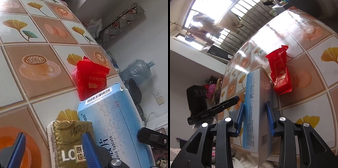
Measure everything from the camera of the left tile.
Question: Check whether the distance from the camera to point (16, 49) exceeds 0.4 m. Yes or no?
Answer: no

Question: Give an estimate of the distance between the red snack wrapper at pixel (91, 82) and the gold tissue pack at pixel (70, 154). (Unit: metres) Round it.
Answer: 0.14

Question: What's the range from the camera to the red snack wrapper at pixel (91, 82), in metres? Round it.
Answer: 0.24

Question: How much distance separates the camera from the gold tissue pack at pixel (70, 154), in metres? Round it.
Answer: 0.13

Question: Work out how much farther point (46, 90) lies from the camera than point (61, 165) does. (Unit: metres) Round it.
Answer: 0.07

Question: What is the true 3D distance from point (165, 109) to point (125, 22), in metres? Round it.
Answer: 1.15

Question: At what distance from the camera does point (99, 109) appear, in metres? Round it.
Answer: 0.19

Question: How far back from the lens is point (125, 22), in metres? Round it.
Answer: 1.49

